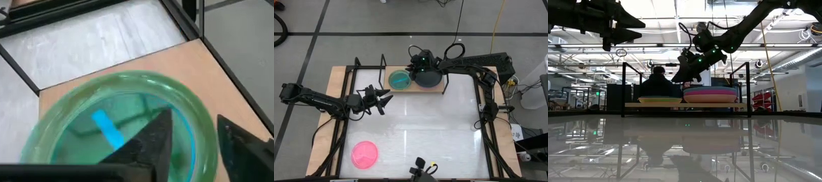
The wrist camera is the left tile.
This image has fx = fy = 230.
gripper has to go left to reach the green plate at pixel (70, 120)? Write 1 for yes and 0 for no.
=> 1
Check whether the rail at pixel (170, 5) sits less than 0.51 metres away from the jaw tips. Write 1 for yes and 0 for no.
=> 1
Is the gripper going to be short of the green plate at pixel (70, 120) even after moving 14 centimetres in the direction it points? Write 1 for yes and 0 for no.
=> 0
